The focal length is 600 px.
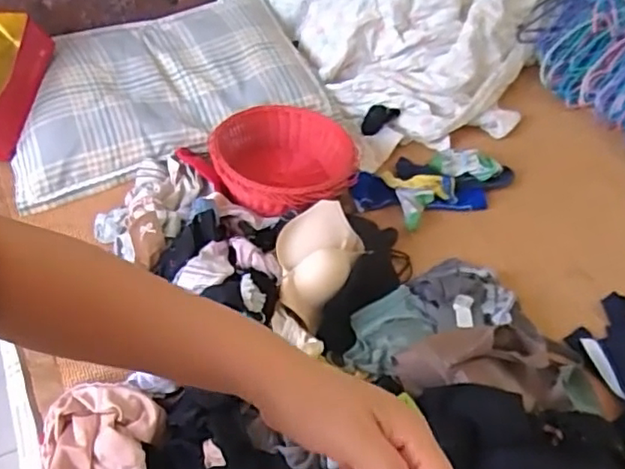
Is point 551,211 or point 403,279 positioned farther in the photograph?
point 551,211

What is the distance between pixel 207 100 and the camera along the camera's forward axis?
1261mm

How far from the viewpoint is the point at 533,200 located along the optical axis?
4.092ft

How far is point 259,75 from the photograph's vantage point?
4.218 feet

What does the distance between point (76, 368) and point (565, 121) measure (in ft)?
3.68

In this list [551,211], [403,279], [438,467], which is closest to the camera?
[438,467]

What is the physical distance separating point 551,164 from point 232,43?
2.325 feet

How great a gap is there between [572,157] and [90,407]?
1041 mm

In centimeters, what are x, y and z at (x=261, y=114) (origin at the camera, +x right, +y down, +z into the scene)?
(-11.0, -24.7, 123.8)

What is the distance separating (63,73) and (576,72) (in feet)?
3.63

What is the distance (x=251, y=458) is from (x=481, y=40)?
1006 mm

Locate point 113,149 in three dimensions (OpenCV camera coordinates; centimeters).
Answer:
(-39.4, -16.8, 114.0)

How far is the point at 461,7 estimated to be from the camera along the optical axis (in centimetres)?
136.1

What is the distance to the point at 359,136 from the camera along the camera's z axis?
4.333 feet

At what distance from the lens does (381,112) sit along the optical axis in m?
1.31

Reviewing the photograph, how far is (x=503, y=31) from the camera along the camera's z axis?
1.37 m

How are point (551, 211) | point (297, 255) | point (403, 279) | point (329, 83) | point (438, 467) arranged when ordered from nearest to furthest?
1. point (438, 467)
2. point (297, 255)
3. point (403, 279)
4. point (551, 211)
5. point (329, 83)

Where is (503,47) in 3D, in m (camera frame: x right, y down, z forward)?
(0.399, -0.401, 1.382)

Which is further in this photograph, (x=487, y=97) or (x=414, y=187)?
(x=487, y=97)

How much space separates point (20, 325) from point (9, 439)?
3.334 ft

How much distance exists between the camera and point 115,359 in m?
0.37

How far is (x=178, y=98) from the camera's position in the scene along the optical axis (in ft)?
4.09

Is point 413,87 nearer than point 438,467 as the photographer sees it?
No
